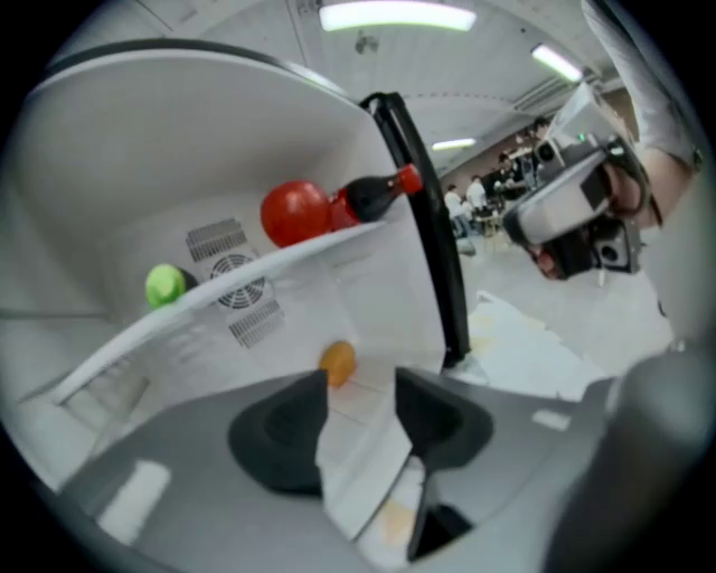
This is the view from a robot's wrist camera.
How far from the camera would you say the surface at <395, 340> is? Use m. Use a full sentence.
Relative to the camera, the surface at <395, 340> sits at a depth of 0.332 metres.

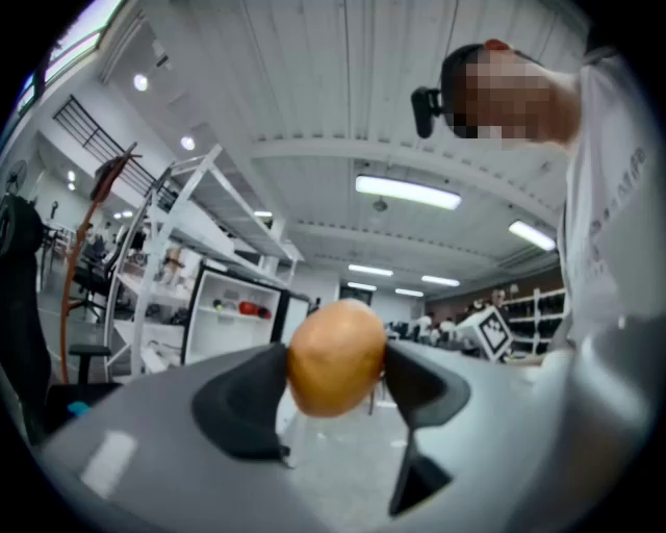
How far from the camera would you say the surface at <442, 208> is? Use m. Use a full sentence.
Relative to the camera, the surface at <442, 208> sits at a depth of 2.022 metres.

